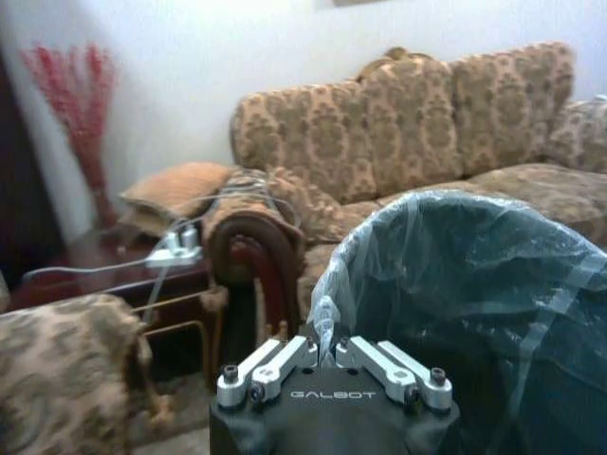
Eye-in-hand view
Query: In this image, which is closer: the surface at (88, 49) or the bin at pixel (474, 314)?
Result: bin at pixel (474, 314)
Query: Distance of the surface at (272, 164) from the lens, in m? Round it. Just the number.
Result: 1.7
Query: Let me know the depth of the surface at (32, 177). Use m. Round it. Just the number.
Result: 1.7
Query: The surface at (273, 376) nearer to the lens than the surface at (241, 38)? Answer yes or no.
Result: yes
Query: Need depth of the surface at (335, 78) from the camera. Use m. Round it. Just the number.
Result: 2.0
